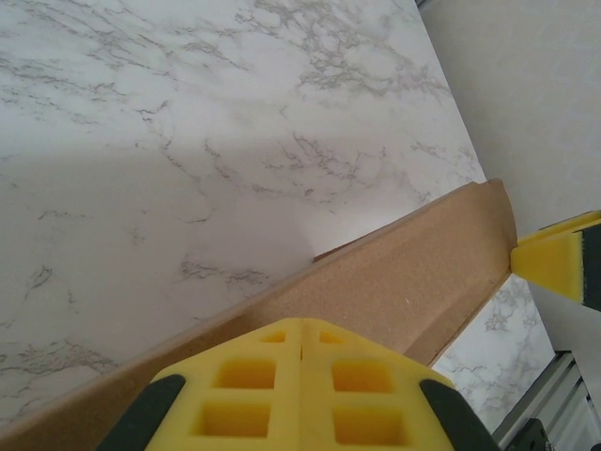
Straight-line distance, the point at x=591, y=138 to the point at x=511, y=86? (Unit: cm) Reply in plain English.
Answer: The real-world distance between the point at x=591, y=138 and the point at x=511, y=86 is approximately 15.6 centimetres.
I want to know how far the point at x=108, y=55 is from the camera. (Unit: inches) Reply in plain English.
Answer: Along the camera's viewing axis, the point at x=108, y=55 is 10.8 inches out.
